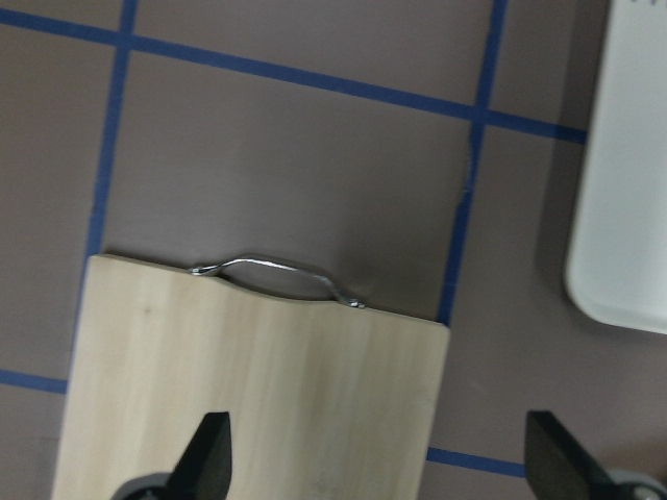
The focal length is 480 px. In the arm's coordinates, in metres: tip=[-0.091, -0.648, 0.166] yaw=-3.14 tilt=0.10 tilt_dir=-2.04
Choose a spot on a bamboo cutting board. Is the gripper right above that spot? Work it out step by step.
Bamboo cutting board: at (327, 385)
Where the gripper would land: (345, 333)
Error right in the picture: about -0.012 m
Error up in the picture: about -0.034 m
Picture right, in the arm's axes = (cos(yaw), sin(yaw)) = (cos(-3.14), sin(-3.14)) = (-1.000, -0.002)
Picture up, in the arm's axes = (-sin(yaw), cos(yaw)) = (0.002, -1.000)
Move = error right * picture right + error up * picture up = -0.012 * (-1.000, -0.002) + (-0.034) * (0.002, -1.000) = (0.012, 0.034) m
Target = tip + move = (-0.091, -0.648) + (0.012, 0.034) = (-0.079, -0.614) m
Distance to move = sqrt(0.012^2 + 0.034^2) = 0.036 m
Lined up (within 0.02 m)? 0.036 >= 0.02, so no
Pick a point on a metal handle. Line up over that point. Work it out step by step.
Metal handle: at (339, 294)
Where the gripper would land: (345, 333)
Error right in the picture: about -0.003 m
Error up in the picture: about 0.026 m
Picture right, in the arm's axes = (cos(yaw), sin(yaw)) = (cos(-3.14), sin(-3.14)) = (-1.000, -0.002)
Picture up, in the arm's axes = (-sin(yaw), cos(yaw)) = (0.002, -1.000)
Move = error right * picture right + error up * picture up = -0.003 * (-1.000, -0.002) + 0.026 * (0.002, -1.000) = (0.003, -0.026) m
Target = tip + move = (-0.091, -0.648) + (0.003, -0.026) = (-0.088, -0.674) m
Distance to move = sqrt(0.003^2 + (-0.026)^2) = 0.026 m
Lined up before the move (within 0.02 m)? 0.026 >= 0.02, so no
